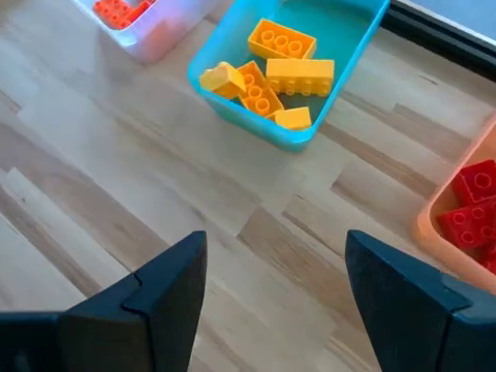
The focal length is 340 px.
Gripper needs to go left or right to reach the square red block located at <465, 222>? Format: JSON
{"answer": "right"}

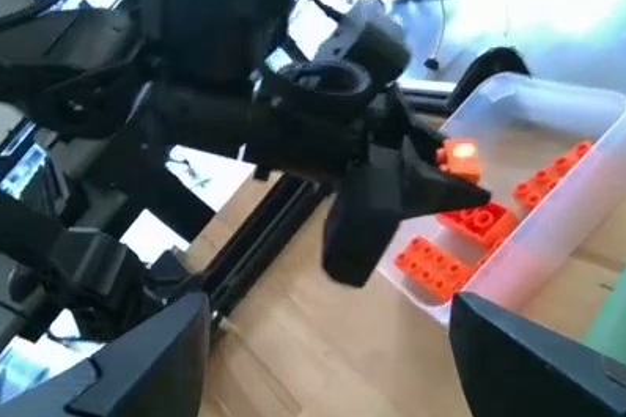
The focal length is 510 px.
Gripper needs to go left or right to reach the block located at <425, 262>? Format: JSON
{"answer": "right"}

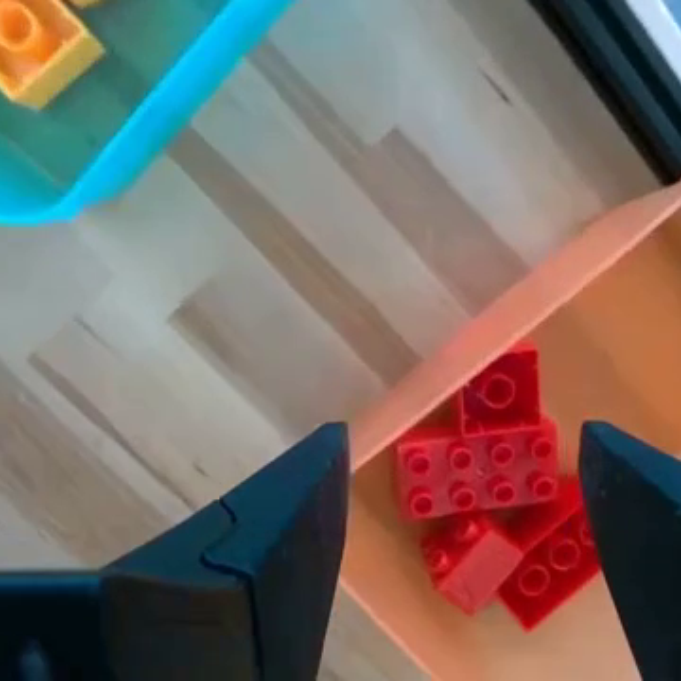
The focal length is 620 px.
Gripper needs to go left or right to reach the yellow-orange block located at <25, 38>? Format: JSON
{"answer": "left"}

